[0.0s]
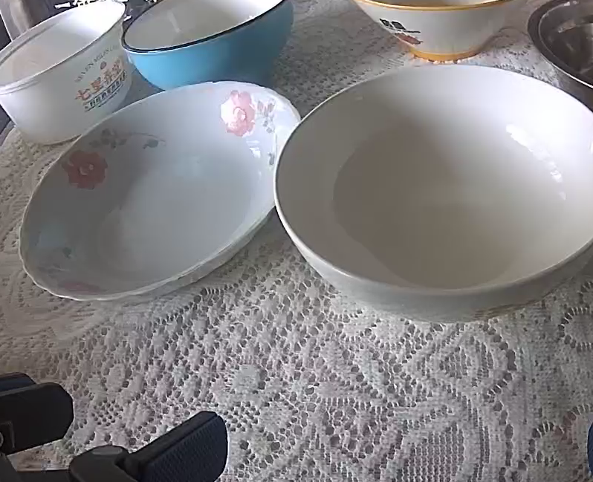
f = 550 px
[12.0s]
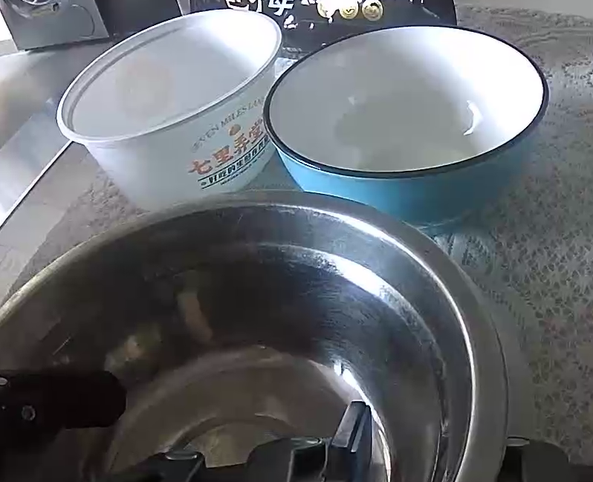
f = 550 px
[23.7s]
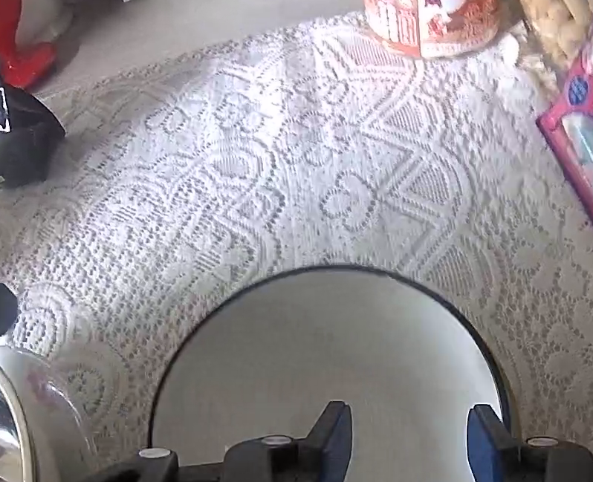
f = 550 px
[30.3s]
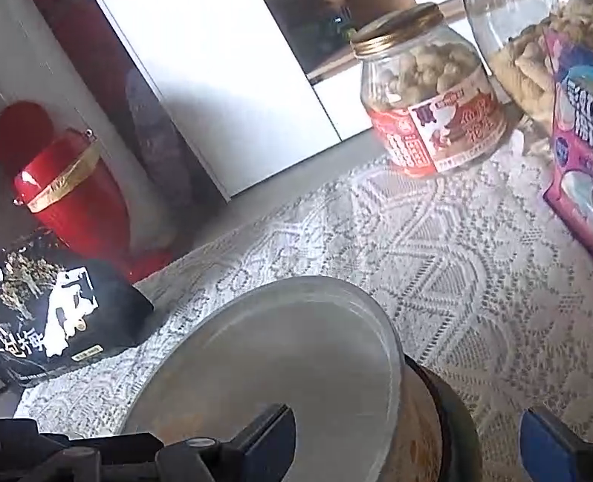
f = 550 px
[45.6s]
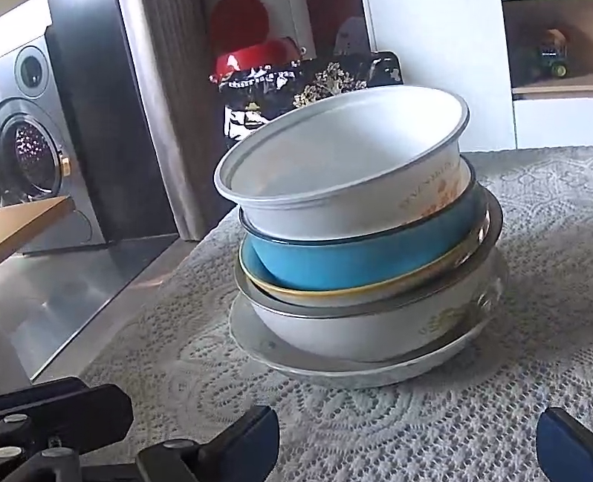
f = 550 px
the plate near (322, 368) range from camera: 30.6 centimeters.
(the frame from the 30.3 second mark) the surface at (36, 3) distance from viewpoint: 168.8 centimeters.
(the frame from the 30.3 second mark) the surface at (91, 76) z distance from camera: 184.2 centimeters.
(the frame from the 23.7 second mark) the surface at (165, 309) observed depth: 35.6 centimeters.
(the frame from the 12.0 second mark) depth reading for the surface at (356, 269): 16.1 centimeters.
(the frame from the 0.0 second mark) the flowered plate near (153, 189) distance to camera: 37.3 centimeters.
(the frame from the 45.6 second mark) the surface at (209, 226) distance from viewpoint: 179.6 centimeters.
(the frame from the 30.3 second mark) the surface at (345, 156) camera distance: 172.6 centimeters.
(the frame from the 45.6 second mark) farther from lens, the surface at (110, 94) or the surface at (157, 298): The surface at (110, 94).
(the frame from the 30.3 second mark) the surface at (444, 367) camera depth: 32.4 centimeters.
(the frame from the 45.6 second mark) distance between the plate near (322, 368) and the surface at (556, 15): 194.0 centimeters.
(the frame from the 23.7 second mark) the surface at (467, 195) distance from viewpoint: 35.7 centimeters.
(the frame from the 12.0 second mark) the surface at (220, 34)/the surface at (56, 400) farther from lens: The surface at (220, 34).
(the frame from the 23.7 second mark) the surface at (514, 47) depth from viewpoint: 43.6 centimeters.
